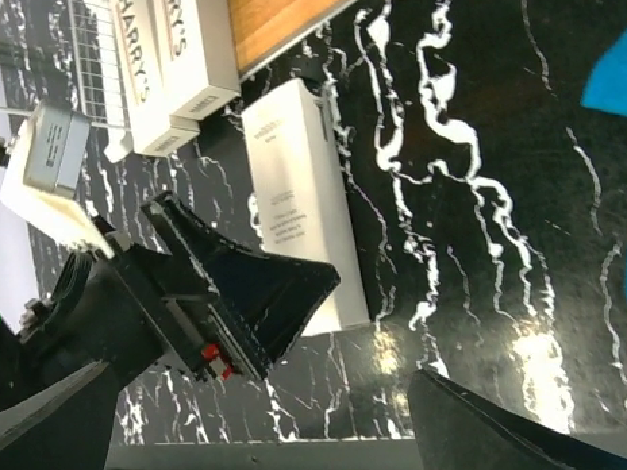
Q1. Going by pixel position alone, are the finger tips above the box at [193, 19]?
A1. No.

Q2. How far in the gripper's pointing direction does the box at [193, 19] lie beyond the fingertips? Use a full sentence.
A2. The gripper's remaining advance to be level with the box at [193, 19] is 13.2 inches.

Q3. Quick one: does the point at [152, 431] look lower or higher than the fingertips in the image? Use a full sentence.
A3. The point at [152, 431] is lower in the image.

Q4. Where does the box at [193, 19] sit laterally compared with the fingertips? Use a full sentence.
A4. The lateral move that lines the hand up with the box at [193, 19] is 1.9 inches to the left.

